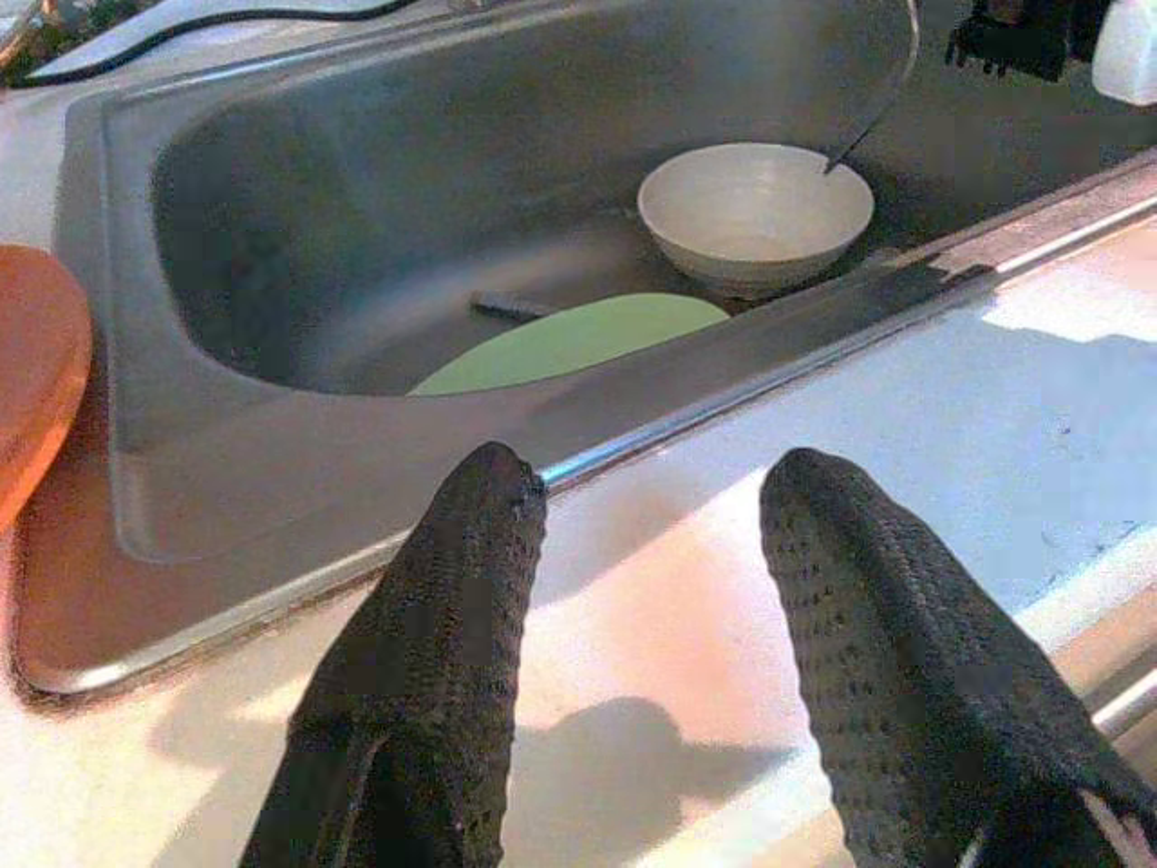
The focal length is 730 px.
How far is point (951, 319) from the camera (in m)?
0.188
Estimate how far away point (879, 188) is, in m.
0.519
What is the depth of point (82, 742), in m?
0.123
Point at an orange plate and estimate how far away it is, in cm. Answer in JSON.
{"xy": [46, 330], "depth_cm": 19.0}
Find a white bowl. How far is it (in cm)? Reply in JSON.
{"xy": [749, 217], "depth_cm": 51.7}
